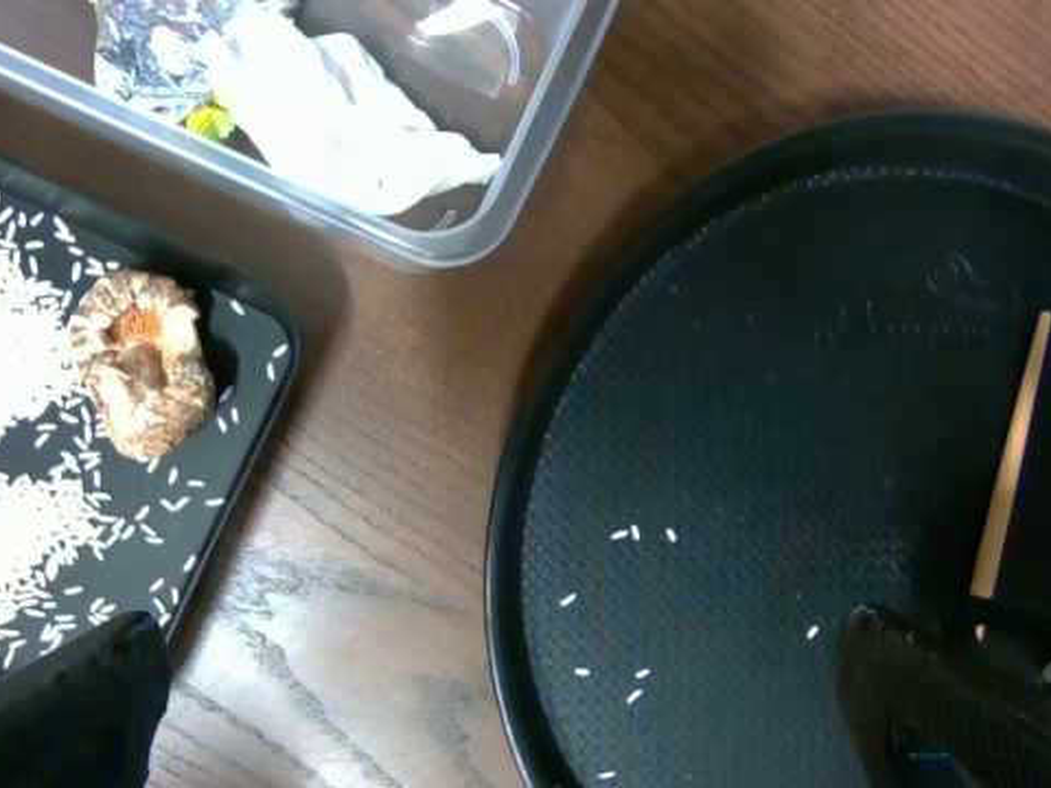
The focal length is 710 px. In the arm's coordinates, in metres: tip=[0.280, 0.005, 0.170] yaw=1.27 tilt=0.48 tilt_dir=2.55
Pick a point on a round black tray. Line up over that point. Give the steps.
Round black tray: at (765, 414)
Going straight down, the gripper lands at: (433, 485)
Offset right in the picture ≈ 0.132 m
Offset up in the picture ≈ 0.027 m
Picture right, in the arm's axes = (cos(yaw), sin(yaw)) = (cos(1.27), sin(1.27)) = (0.296, 0.955)
Picture up, in the arm's axes = (-sin(yaw), cos(yaw)) = (-0.955, 0.296)
Move = offset right * picture right + offset up * picture up = 0.132 * (0.296, 0.955) + 0.027 * (-0.955, 0.296) = (0.013, 0.134) m
Target = tip + move = (0.280, 0.005) + (0.013, 0.134) = (0.293, 0.139) m
Distance to move = sqrt(0.013^2 + 0.134^2) = 0.135 m
Lined up before moving (within 0.02 m)? 0.135 >= 0.02, so no
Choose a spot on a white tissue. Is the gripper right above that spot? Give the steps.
White tissue: at (347, 138)
Going straight down, the gripper lands at: (433, 485)
Offset right in the picture ≈ -0.033 m
Offset up in the picture ≈ 0.123 m
Picture right, in the arm's axes = (cos(yaw), sin(yaw)) = (cos(1.27), sin(1.27)) = (0.296, 0.955)
Picture up, in the arm's axes = (-sin(yaw), cos(yaw)) = (-0.955, 0.296)
Move = offset right * picture right + offset up * picture up = -0.033 * (0.296, 0.955) + 0.123 * (-0.955, 0.296) = (-0.127, 0.005) m
Target = tip + move = (0.280, 0.005) + (-0.127, 0.005) = (0.153, 0.010) m
Distance to move = sqrt((-0.127)^2 + 0.005^2) = 0.127 m
Lined up (within 0.02 m)? 0.127 >= 0.02, so no
